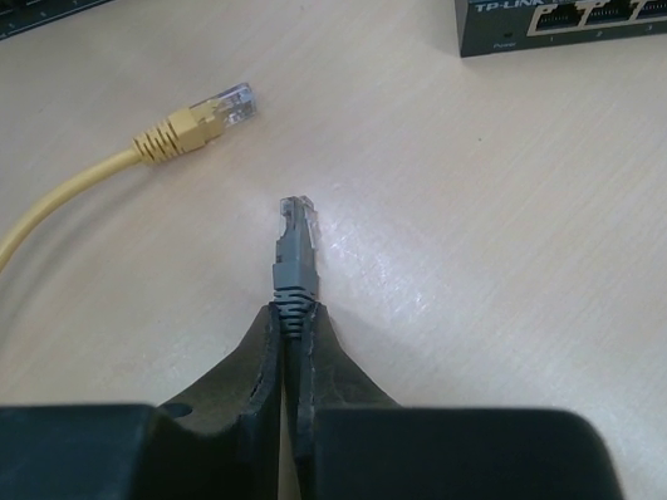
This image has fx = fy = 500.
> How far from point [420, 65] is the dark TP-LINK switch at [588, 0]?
5.1 centimetres.
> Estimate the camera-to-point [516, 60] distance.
16.2 centimetres.
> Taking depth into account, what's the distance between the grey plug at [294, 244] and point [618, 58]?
11.6 centimetres.
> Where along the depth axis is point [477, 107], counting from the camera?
16.0 centimetres.
